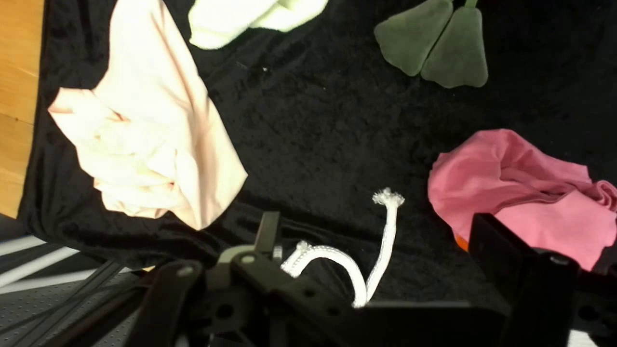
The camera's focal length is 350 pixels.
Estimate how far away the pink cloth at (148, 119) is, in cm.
42.5
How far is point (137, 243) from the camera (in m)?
0.48
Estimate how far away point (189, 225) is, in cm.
46.7
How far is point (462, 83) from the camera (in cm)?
37.0
